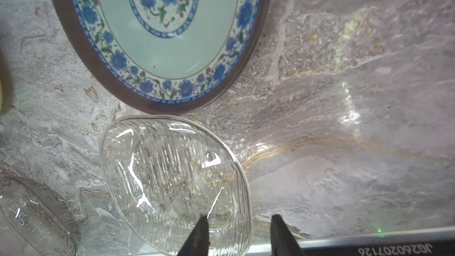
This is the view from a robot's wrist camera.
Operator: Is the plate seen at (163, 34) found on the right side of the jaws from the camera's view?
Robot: nope
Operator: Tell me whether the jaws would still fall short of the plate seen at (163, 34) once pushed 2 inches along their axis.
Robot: yep
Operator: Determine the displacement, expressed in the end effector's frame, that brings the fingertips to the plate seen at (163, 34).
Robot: 2.2 inches left, 3.4 inches up and 3.0 inches forward
